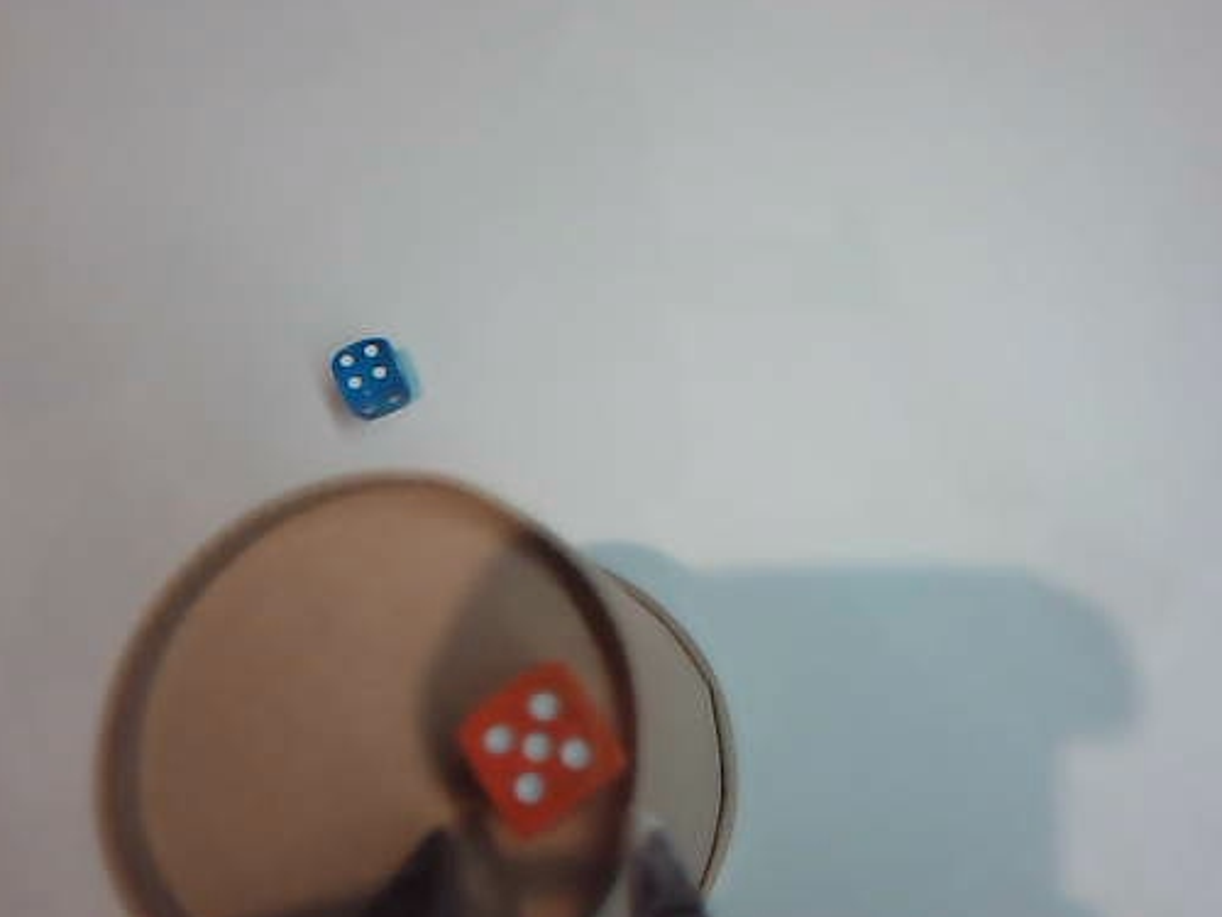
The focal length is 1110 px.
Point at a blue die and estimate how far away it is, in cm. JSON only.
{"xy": [367, 370], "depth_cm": 20.9}
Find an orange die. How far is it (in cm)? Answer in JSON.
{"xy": [541, 749], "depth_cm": 10.2}
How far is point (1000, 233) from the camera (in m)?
0.23
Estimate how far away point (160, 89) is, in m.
0.25
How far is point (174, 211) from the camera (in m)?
0.24
